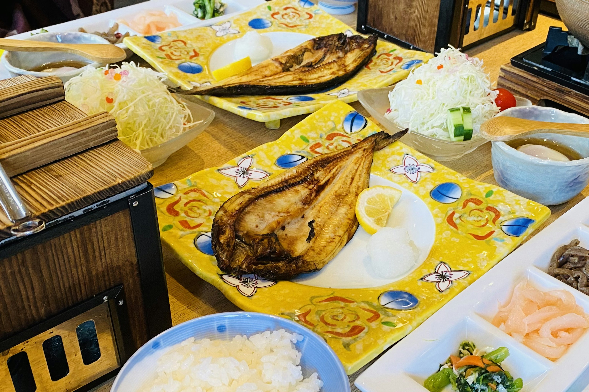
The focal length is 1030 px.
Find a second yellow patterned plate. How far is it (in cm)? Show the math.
Pixel: (349, 279)
Opposite edges: (161, 226), (540, 226)
Span in the image = 540 - 161 = 379 px
Physical span ≈ 26.8 cm
Distance from the camera = focal length · physical span / span in the image = 1030 · 26.8 / 379 = 72.8 cm
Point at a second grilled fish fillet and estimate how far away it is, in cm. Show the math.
Pixel: (300, 68)
Opposite edges: (178, 90), (376, 45)
Span in the image = √((376 - 178)² + (90 - 45)²) = 203 px
Physical span ≈ 18.1 cm
Distance from the camera = focal length · physical span / span in the image = 1030 · 18.1 / 203 = 91.8 cm
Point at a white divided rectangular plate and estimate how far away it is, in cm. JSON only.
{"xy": [522, 361], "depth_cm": 64.9}
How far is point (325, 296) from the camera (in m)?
0.69
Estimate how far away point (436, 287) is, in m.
0.69
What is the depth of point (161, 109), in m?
0.81
